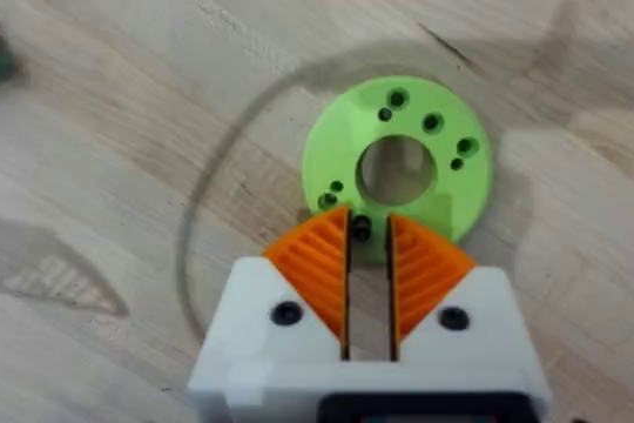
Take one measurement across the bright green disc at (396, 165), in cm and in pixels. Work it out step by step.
Physical span ≈ 8.5 cm
Edge pixels: (331, 102), (465, 232)
Apparent span = √((465 − 331)² + (232 − 102)²) = 187 px
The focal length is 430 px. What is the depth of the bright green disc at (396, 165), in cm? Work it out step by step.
Depth = focal length × physical span ÷ apparent span = 430 × 8.5 ÷ 187 = 19.5 cm
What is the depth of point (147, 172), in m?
0.223
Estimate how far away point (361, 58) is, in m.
0.204
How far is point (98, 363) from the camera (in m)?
0.254
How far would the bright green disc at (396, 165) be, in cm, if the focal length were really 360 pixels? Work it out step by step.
Depth = focal length × physical span ÷ apparent span = 360 × 8.5 ÷ 187 = 16.4 cm
